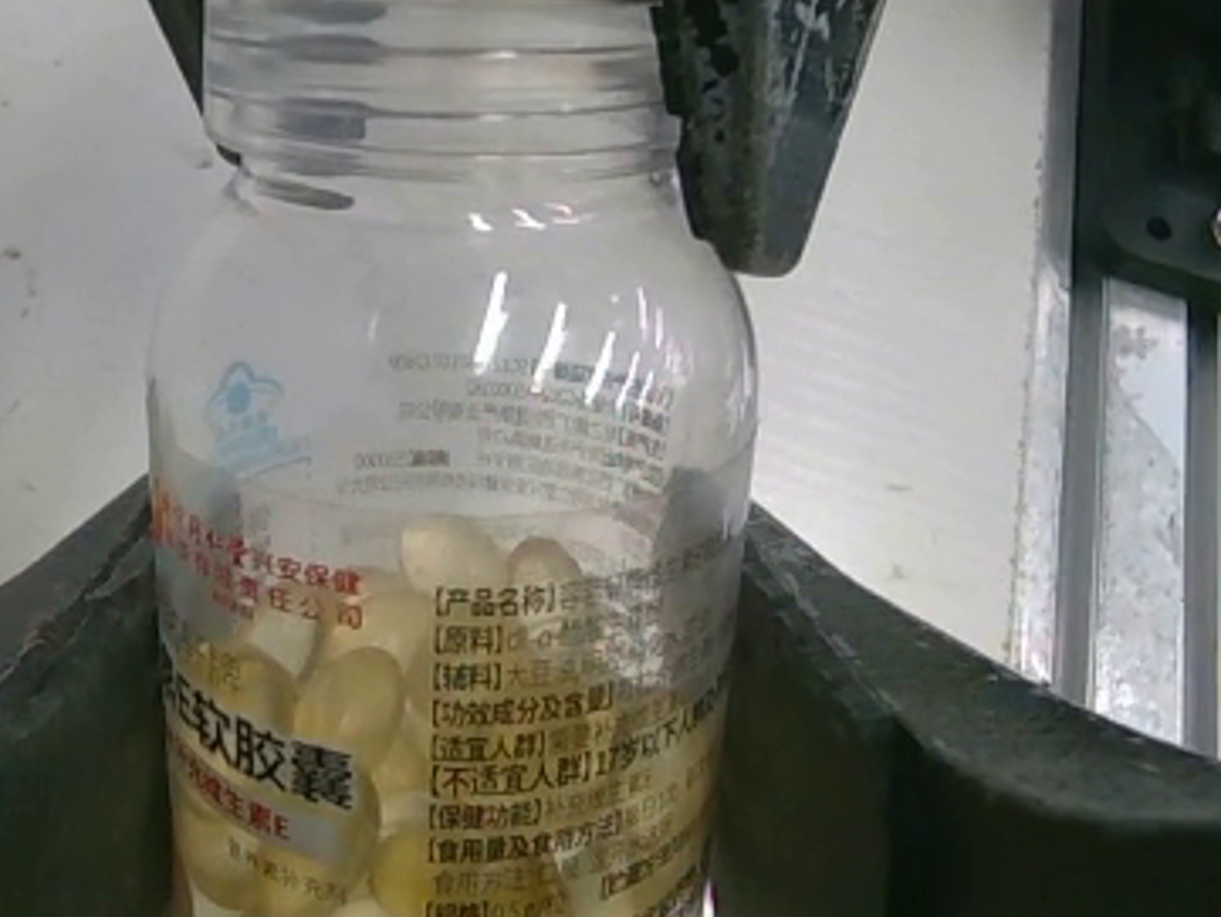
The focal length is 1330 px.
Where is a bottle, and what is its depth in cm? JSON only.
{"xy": [451, 397], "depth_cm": 9.1}
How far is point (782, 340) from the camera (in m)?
0.28
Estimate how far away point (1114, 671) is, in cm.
27.1
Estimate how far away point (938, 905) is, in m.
0.07
